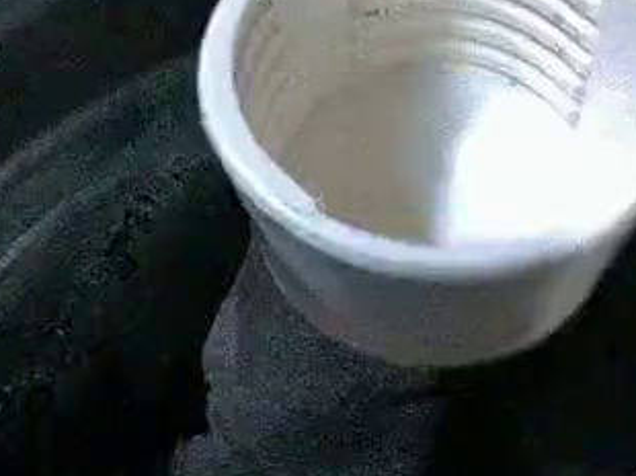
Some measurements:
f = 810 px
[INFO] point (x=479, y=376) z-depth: 14.2 cm.
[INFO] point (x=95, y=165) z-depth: 16.6 cm.
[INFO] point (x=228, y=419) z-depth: 14.4 cm.
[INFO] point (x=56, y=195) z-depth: 16.4 cm.
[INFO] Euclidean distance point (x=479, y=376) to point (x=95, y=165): 8.4 cm.
